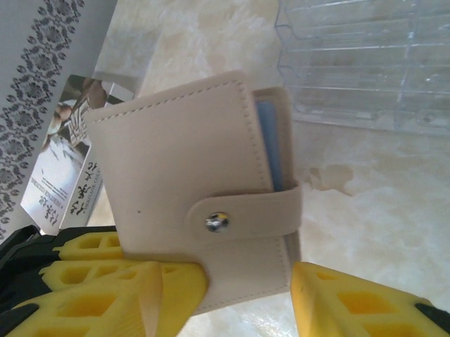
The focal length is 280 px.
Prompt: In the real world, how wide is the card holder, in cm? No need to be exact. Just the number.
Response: 8

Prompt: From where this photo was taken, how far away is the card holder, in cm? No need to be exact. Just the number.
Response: 10

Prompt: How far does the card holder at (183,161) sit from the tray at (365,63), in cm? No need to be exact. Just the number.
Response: 23

